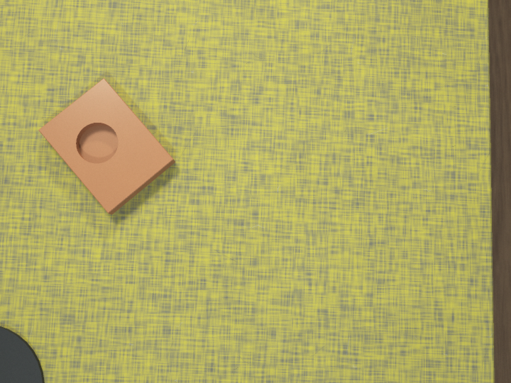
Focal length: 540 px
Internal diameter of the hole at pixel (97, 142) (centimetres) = 3.2 cm
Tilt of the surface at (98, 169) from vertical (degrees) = 90 degrees
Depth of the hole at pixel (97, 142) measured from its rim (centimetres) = 0.8 cm
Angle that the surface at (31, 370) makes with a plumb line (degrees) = 90 degrees
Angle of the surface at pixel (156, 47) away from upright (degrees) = 90 degrees
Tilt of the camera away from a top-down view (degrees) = 7 degrees
